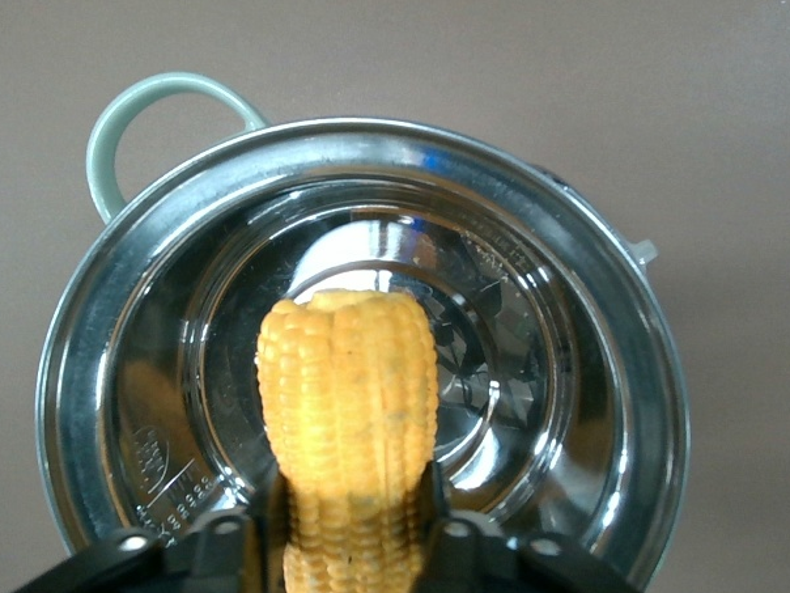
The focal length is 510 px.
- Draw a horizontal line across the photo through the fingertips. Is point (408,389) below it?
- No.
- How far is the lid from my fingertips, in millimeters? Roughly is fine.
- Measured from the fingertips, the lid is 93 millimeters away.
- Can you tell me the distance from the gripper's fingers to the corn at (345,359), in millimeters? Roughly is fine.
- The separation between the fingertips and the corn measures 55 millimeters.
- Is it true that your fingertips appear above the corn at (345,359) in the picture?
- No.
